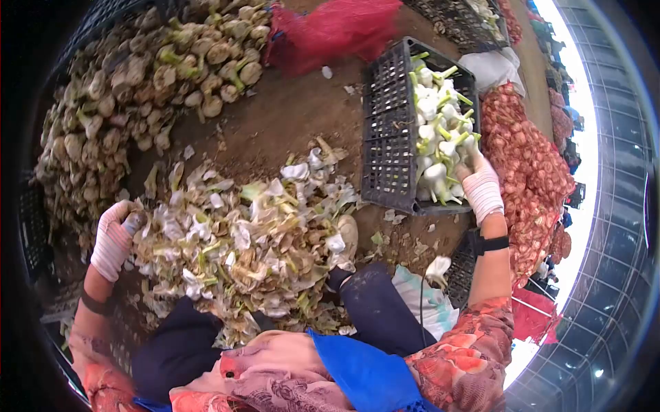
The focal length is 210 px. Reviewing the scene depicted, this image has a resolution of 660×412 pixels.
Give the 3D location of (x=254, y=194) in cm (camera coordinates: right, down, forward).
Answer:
(-21.3, -4.3, 49.7)

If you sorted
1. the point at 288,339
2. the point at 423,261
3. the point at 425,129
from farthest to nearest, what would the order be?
the point at 423,261 → the point at 425,129 → the point at 288,339

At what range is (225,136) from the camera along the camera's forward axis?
1.566 ft

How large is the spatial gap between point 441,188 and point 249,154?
20.26 inches

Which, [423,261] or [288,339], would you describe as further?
[423,261]

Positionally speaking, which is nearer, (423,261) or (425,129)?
(425,129)

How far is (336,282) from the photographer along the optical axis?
56.8 centimetres

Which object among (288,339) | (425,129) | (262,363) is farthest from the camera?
(425,129)

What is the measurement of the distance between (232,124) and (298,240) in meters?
0.357

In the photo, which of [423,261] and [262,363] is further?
[423,261]

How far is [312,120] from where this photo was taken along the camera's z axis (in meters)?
0.552

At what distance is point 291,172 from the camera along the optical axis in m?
0.540

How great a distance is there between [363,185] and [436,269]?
1.074ft

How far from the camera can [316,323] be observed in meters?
0.630

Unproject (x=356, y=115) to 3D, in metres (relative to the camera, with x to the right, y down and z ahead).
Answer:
(0.049, -0.293, 0.593)

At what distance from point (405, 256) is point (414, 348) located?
0.521 meters

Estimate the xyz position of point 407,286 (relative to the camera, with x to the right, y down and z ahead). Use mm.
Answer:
(265, 291, 758)

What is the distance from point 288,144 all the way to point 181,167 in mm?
303

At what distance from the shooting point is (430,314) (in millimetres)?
618

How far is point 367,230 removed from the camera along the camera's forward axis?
70.2 cm

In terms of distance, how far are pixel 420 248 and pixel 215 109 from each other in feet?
2.810

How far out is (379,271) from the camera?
1.581ft

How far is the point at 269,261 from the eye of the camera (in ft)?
1.639
